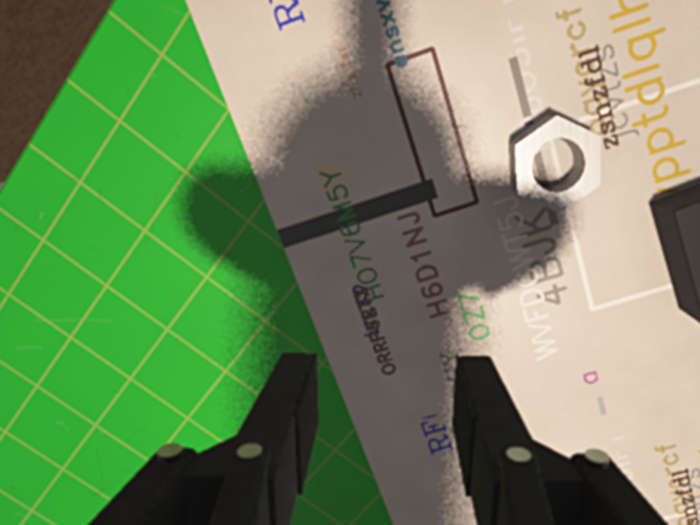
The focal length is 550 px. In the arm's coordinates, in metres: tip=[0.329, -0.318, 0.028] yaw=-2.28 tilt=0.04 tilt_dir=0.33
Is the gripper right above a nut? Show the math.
Nut: pixel (578, 173)
Where the gripper would land: (395, 293)
Gap right in the image: about 0.072 m
Gap up in the image: about 0.056 m
Image right, in the arm's axes = (cos(yaw), sin(yaw)) = (cos(-2.28), sin(-2.28)) = (-0.651, -0.759)
Image up, in the arm's axes = (-sin(yaw), cos(yaw)) = (0.759, -0.651)
Move = gap right * image right + gap up * image up = 0.072 * (-0.651, -0.759) + 0.056 * (0.759, -0.651) = (-0.004, -0.091) m
Target = tip + move = (0.329, -0.318) + (-0.004, -0.091) = (0.325, -0.409) m
Length of the move = sqrt((-0.004)^2 + (-0.091)^2) = 0.091 m
Lined up (within 0.02 m)? 0.091 >= 0.02, so no
